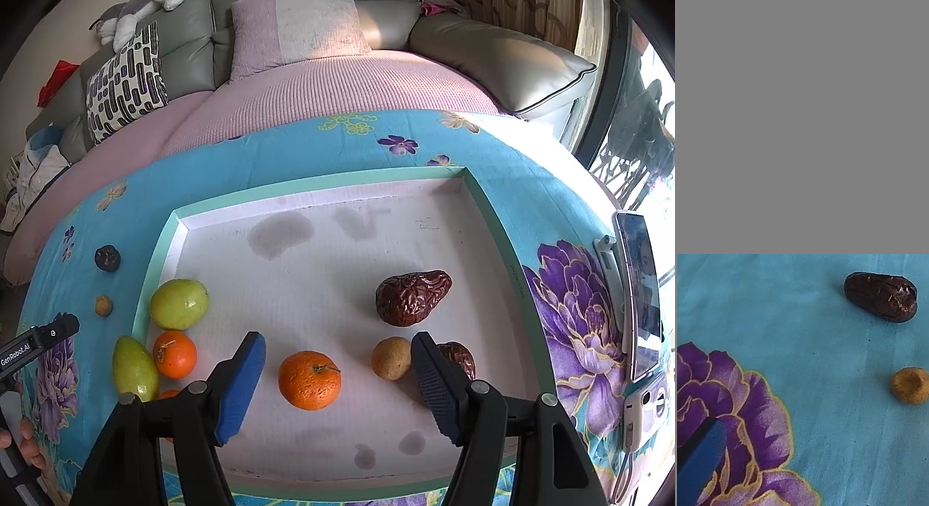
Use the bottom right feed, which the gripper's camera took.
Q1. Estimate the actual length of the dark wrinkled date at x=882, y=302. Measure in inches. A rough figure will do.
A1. Best guess, 2 inches.

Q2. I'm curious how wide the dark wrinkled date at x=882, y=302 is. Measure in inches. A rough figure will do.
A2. Close to 1 inch.

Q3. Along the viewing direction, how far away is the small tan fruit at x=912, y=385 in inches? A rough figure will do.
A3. Maybe 6 inches.

